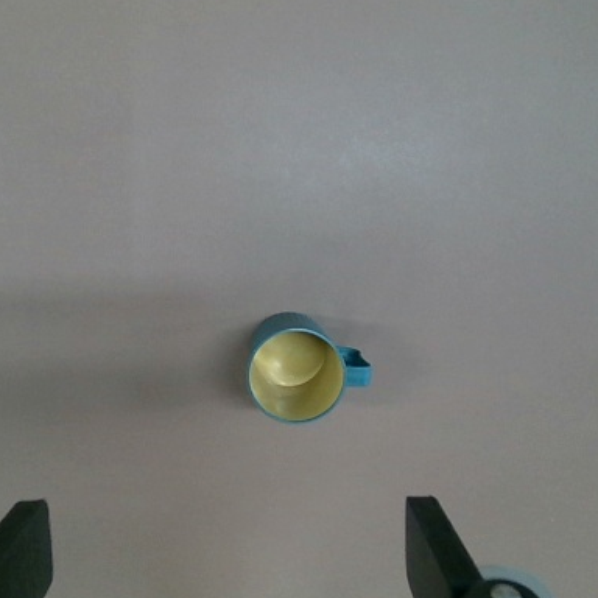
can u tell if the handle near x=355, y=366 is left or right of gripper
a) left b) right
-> b
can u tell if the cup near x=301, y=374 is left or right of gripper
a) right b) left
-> a
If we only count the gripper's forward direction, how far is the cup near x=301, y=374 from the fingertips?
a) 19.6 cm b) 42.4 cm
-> b
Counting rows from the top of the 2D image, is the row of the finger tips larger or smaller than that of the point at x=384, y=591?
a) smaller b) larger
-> a
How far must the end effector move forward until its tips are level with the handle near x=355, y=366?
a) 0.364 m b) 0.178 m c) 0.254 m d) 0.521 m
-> a
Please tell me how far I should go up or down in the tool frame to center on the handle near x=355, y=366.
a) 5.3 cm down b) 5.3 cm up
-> a
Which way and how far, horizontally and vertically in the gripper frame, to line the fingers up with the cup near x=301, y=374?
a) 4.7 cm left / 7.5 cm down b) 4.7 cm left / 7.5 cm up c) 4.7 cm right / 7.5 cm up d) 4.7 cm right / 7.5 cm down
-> d
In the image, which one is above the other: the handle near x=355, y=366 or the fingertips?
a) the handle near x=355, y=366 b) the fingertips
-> a
